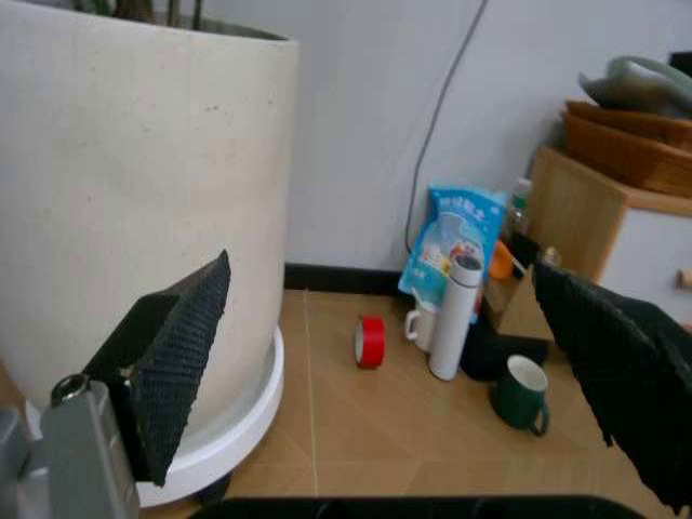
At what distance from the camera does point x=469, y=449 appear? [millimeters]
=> About 664 millimeters.
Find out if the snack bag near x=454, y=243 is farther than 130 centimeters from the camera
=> No
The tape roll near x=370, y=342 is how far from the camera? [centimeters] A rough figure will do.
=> Looks like 74 centimeters.
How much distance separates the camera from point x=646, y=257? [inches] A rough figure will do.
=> Its depth is about 27 inches.
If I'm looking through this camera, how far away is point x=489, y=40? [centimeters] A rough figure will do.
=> Point x=489, y=40 sits about 82 centimeters away.
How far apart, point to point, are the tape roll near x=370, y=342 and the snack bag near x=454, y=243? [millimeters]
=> My estimate is 274 millimeters.
